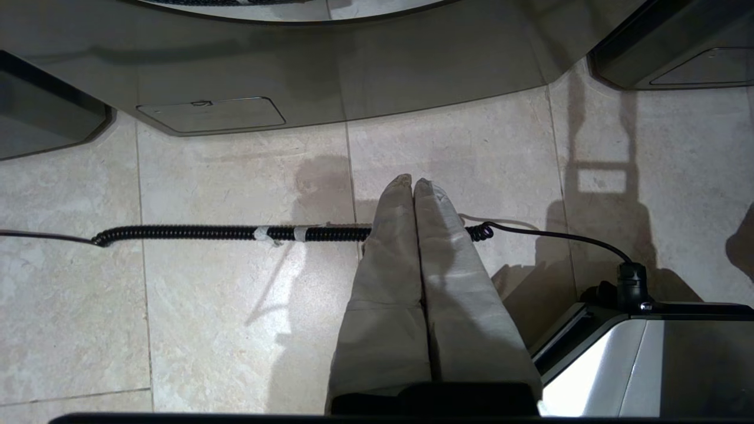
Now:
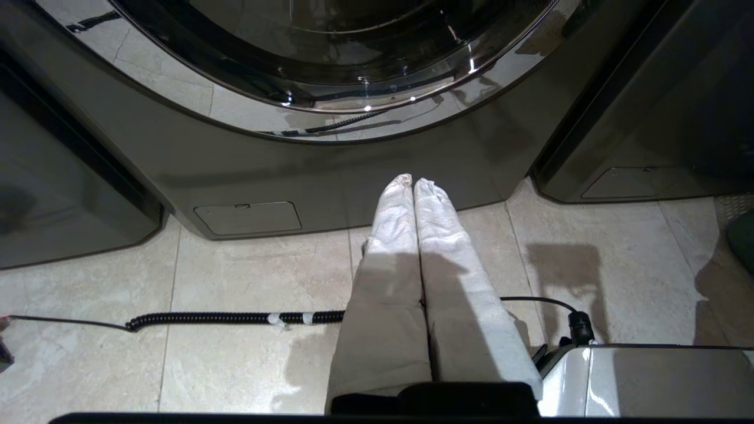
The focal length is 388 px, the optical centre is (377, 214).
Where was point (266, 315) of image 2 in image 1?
[252, 230]
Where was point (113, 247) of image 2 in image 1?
[55, 146]
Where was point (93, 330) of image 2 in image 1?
[58, 243]
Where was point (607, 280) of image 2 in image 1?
[656, 190]
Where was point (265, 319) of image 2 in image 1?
[251, 235]
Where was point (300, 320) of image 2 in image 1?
[291, 237]
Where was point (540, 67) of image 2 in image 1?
out of view
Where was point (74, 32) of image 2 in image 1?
out of view
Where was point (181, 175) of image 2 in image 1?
[97, 68]
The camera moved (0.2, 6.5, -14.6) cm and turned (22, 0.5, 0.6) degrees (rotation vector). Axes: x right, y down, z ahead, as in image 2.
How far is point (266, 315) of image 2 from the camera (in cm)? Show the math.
Same point in image 1: (252, 230)
Lens distortion: small
Without the rotation = (252, 230) rotated by (-22, -0.5, -0.6) degrees = (237, 392)
Shift in y = 392 - 315 = 77 px
Pixels from centre = 392 - 214 = 178 px
Depth = (focal length · move down - pixels from centre · move ahead) / shift = (388 · 6.5 - 178 · (-14.6)) / 77 = (2522 - (-2598.8)) / 77 = 5120.8 / 77 = 66.5 cm
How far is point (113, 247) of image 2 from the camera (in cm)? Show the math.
Same point in image 1: (55, 146)
Lens distortion: small
Without the rotation = (55, 146) rotated by (-22, -0.5, -0.6) degrees = (46, 300)
Shift in x = 46 - 113 = -67 px
Pixels from centre = 46 - 377 = -331 px
Depth = (focal length · move right - pixels from centre · move ahead) / shift = (388 · 0.2 - (-331) · (-14.6)) / (-67) = (77.6 - 4832.6) / (-67) = -4755 / (-67) = 71.0 cm
